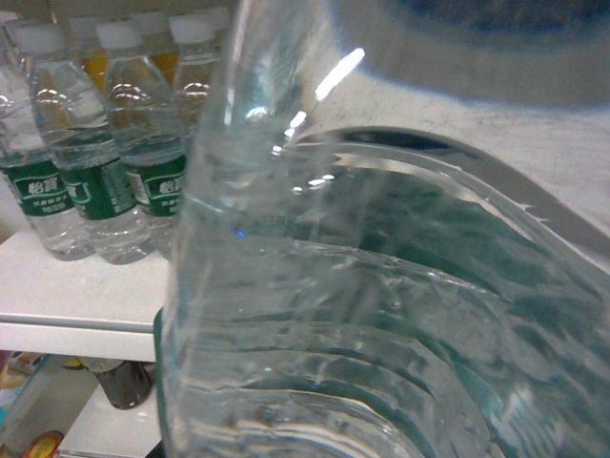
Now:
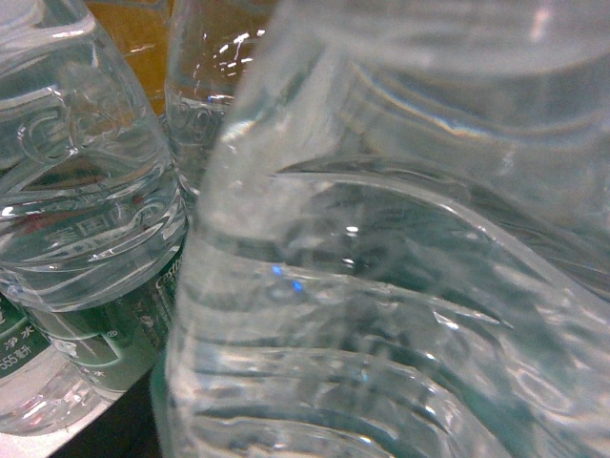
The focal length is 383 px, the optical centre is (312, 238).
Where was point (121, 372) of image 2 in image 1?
[90, 207]
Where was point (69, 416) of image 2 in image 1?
[83, 251]
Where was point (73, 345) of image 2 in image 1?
[74, 189]
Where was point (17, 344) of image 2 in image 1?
[60, 199]
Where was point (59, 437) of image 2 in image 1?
[73, 261]
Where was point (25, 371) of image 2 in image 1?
[62, 214]
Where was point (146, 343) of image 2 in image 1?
[99, 194]
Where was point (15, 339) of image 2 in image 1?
[60, 197]
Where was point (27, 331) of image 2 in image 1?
[64, 195]
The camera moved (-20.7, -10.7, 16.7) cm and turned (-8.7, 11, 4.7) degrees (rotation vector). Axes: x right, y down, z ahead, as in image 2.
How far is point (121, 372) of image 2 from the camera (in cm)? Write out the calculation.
Match in image 1: (90, 207)
Lens distortion: small
Corrected for the turn = (90, 207) rotated by (8.7, -11, -4.7) degrees = (-34, 163)
Shift in y = 163 - 372 = -209 px
Pixels from centre = 163 - 238 = -75 px
Depth = (focal length * move down - pixels from centre * move ahead) / shift = (383 * (-10.7) - (-75) * 16.7) / (-209) = (-4098.1 - (-1252.5)) / (-209) = -2845.6 / (-209) = 13.6 cm
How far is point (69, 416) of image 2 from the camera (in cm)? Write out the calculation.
Match in image 1: (83, 251)
Lens distortion: small
Corrected for the turn = (83, 251) rotated by (8.7, -11, -4.7) degrees = (-33, 215)
Shift in y = 215 - 416 = -201 px
Pixels from centre = 215 - 238 = -23 px
Depth = (focal length * move down - pixels from centre * move ahead) / shift = (383 * (-10.7) - (-23) * 16.7) / (-201) = (-4098.1 - (-384.1)) / (-201) = -3714 / (-201) = 18.5 cm
